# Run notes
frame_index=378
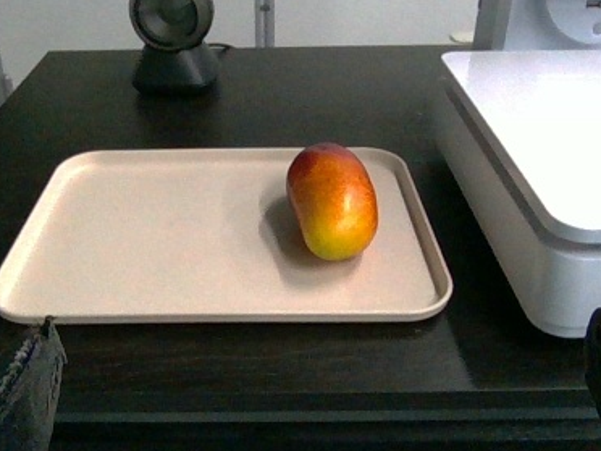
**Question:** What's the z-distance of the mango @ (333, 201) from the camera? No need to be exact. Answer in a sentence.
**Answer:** Measured from the camera, the mango @ (333, 201) is 0.45 meters away.

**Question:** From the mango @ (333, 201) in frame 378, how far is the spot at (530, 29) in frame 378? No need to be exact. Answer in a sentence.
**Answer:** The spot at (530, 29) in frame 378 lies at a distance from the mango @ (333, 201) in frame 378 of about 0.35 meters.

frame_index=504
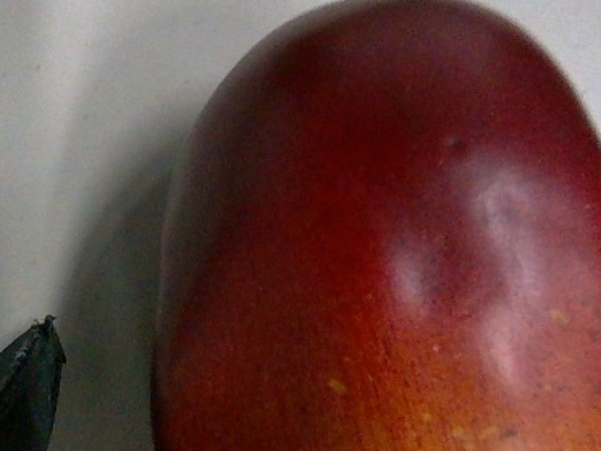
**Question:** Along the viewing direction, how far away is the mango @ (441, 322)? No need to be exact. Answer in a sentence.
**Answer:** The camera is separated from the mango @ (441, 322) by 0.06 meters.

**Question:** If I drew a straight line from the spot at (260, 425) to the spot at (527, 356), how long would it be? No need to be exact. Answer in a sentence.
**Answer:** The distance of the spot at (260, 425) from the spot at (527, 356) is about 0.03 meters.

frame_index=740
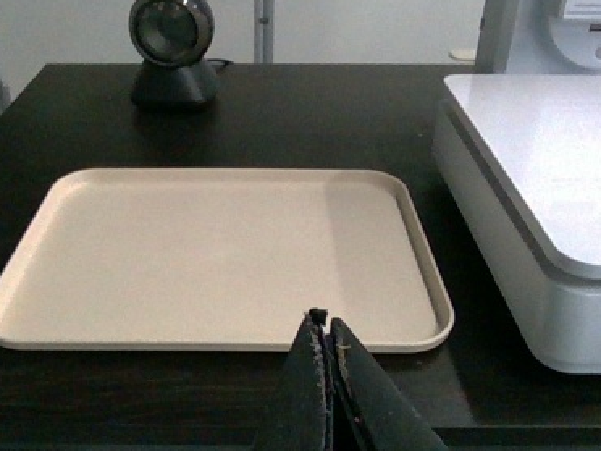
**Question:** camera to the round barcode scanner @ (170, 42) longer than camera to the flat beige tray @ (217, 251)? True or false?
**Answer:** True

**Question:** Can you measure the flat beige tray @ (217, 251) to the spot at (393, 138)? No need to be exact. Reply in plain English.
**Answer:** Straight-line distance, the flat beige tray @ (217, 251) to the spot at (393, 138): 0.26 meters.

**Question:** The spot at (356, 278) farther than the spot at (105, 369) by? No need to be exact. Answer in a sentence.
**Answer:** The difference in camera distance, the spot at (356, 278) minus the spot at (105, 369), is 0.07 meters.

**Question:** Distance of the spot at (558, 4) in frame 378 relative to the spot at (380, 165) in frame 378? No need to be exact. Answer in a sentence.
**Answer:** In the real scene, the spot at (380, 165) in frame 378 and the spot at (558, 4) in frame 378 are separated by 0.24 meters, point to point.

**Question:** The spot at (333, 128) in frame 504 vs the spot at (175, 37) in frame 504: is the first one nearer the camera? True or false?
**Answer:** True

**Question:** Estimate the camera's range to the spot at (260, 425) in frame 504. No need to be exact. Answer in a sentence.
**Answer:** The camera sees the spot at (260, 425) in frame 504 at a depth of 0.07 meters.

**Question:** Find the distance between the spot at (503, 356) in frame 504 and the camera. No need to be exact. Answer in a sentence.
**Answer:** The depth at the spot at (503, 356) in frame 504 is 0.06 meters.

